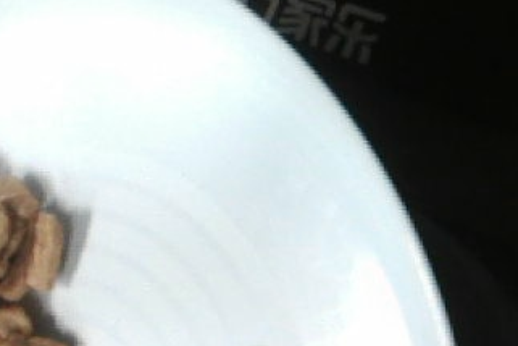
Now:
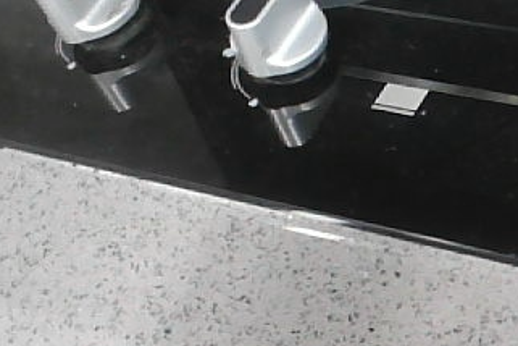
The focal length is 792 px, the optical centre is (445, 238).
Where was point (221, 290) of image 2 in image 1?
out of view
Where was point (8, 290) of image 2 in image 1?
out of view
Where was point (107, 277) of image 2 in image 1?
out of view
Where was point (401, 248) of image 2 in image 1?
out of view
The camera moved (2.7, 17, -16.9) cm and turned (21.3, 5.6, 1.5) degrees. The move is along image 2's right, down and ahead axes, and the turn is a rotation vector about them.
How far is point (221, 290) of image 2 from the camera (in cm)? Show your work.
In image 1: out of view, so can't triangulate
Depth ≈ 29.8 cm
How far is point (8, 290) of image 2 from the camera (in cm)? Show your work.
In image 1: out of view, so can't triangulate
Depth ≈ 31.1 cm
